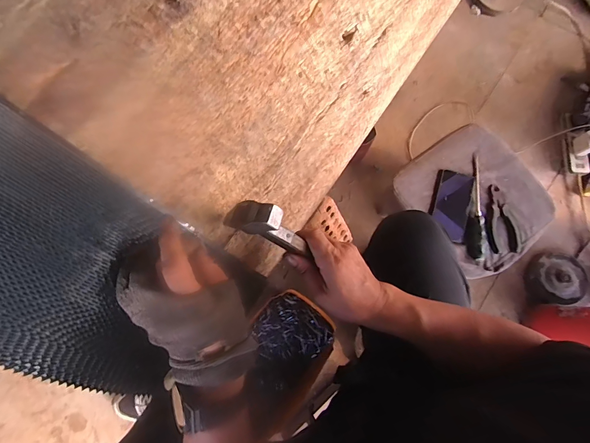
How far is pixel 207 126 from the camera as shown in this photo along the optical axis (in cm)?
35.2

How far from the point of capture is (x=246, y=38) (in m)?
0.35

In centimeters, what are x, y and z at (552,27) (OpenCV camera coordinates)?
(78.7, -59.1, 102.8)

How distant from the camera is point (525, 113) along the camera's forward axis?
1.00m

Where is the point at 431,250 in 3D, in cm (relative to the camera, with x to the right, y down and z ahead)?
(21.4, 4.5, 52.6)

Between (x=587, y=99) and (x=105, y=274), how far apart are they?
1307 millimetres

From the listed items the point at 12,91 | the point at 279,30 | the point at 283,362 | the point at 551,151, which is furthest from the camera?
the point at 551,151

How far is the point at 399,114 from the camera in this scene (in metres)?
1.00

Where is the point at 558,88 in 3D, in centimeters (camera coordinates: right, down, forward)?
(78.1, -39.3, 99.9)

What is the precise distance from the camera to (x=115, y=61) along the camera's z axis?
0.31 m

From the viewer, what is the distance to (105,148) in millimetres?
311

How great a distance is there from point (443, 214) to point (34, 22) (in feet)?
2.41

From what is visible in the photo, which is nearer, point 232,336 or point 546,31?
point 232,336

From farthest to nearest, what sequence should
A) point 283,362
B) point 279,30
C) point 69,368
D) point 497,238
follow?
point 497,238 → point 283,362 → point 279,30 → point 69,368

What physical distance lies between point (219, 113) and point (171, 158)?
0.07 meters

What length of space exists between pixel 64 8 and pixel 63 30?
0.065 feet

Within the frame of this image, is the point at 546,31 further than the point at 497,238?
Yes

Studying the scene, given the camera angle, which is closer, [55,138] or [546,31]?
[55,138]

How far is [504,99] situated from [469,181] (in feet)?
1.48

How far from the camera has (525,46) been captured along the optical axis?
101.2cm

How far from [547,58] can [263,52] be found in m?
1.05

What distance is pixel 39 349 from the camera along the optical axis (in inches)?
11.93

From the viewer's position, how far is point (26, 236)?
0.29 metres
